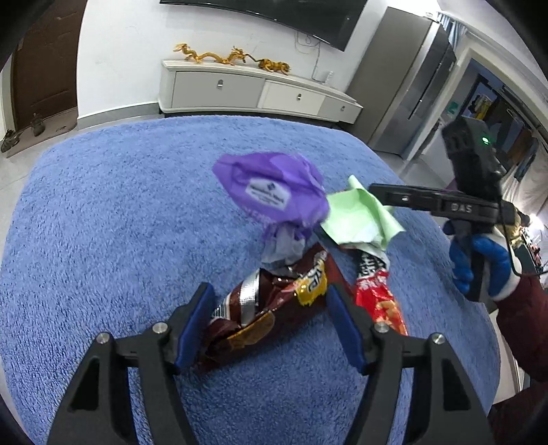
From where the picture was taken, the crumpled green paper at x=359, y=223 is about 6.0 in away.
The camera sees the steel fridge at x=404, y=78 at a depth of 49.6 in.
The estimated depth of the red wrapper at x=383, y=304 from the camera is 5.0 in.
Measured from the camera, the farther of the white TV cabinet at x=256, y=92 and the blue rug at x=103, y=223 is the white TV cabinet.
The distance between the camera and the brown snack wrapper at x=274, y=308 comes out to 3.9 in.
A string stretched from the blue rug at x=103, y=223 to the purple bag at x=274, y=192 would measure 5.2 in.
